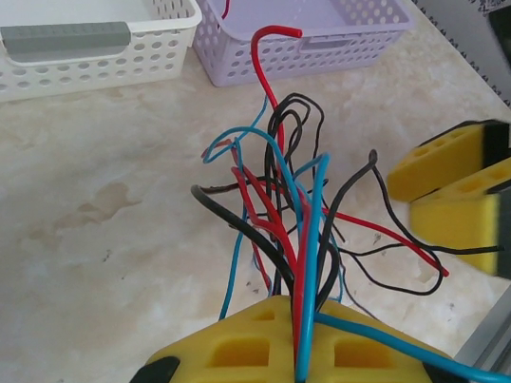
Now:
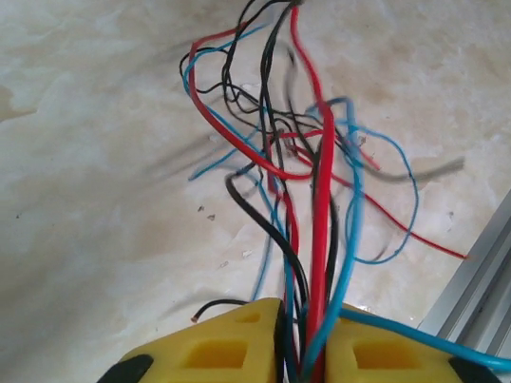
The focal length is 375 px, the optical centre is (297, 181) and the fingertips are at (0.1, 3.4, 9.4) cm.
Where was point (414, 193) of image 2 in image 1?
[421, 281]
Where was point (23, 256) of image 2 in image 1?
[122, 308]
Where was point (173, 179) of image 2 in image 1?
[230, 258]
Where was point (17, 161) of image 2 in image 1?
[126, 237]
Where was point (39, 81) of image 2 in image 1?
[146, 180]
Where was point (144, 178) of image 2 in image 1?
[210, 256]
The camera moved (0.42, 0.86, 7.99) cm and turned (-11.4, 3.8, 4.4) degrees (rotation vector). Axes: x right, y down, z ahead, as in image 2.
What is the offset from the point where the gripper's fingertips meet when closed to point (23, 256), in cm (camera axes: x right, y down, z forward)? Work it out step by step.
Same point in image 1: (122, 308)
Lens distortion: small
With the camera's turn undone = (122, 308) rotated by (11.4, -3.8, -4.4) degrees = (108, 245)
Shift in x = 108 − 23 = 85 px
Pixels from centre = 108 − 297 = -189 px
Depth = (focal length × move right − pixels from centre × move ahead) / shift = (375 × 0.42 − (-189) × 7.99) / 85 = (157.5 − (-1510.11)) / 85 = 1667.61 / 85 = 19.6 cm
Right of the camera ≈ -14.6 cm
Down from the camera ≈ 3.9 cm
From the fingertips = (right, down, depth) − fingertips = (-14.6, 3.9, 19.6) − (0.1, 3.4, 9.4) = (-14.7, 0.5, 10.2) cm
Would the fingertips close on that exact spot? no
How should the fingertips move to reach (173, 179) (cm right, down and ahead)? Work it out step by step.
Same point in image 1: (230, 258)
Lens distortion: small
With the camera's turn undone = (230, 258) rotated by (11.4, -3.8, -4.4) degrees = (209, 189)
Shift in x = 209 − 173 = 36 px
Pixels from centre = 209 − 297 = -88 px
Depth = (focal length × move right − pixels from centre × move ahead) / shift = (375 × 0.42 − (-88) × 7.99) / 36 = (157.5 − (-703.12)) / 36 = 860.62 / 36 = 23.9 cm
Right of the camera = (x − centre x) × depth / focal length = (173 − 297) × 23.9 / 375 = -7.9 cm
Down from the camera = (y − centre y) × depth / focal length = (179 − 181) × 23.9 / 375 = -0.1 cm
From the fingertips = (right, down, depth) − fingertips = (-7.9, -0.1, 23.9) − (0.1, 3.4, 9.4) = (-8.0, -3.5, 14.5) cm
Would the fingertips close on that exact spot? no
